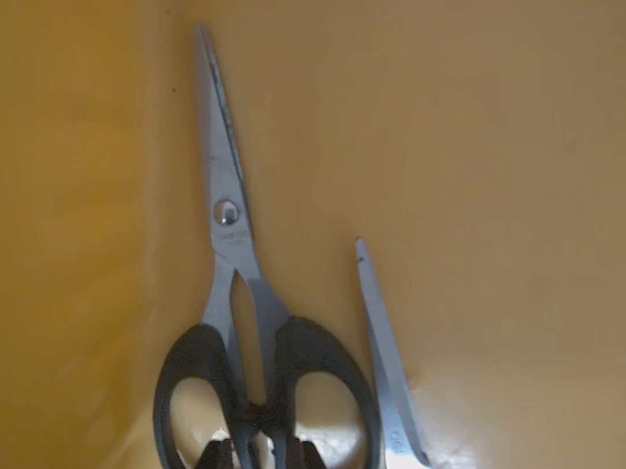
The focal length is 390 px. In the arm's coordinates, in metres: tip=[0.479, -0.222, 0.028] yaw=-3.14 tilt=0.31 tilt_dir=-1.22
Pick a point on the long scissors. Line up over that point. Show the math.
Long scissors: pixel (302, 350)
Spot straight below the gripper: (269, 418)
Error right in the image ≈ 0.009 m
Error up in the image ≈ 0.018 m
Image right, in the arm's axes = (cos(yaw), sin(yaw)) = (cos(-3.14), sin(-3.14)) = (-1.000, -0.002)
Image up, in the arm's axes = (-sin(yaw), cos(yaw)) = (0.002, -1.000)
Move = error right × image right + error up × image up = 0.009 × (-1.000, -0.002) + 0.018 × (0.002, -1.000) = (-0.009, -0.018) m
New position = tip + move = (0.479, -0.222) + (-0.009, -0.018) = (0.470, -0.240) m
Length of the move = √((-0.009)² + (-0.018)²) = 0.02012 m
Lined up before the move (within 0.02 m)? 0.02012 ≥ 0.02, so no
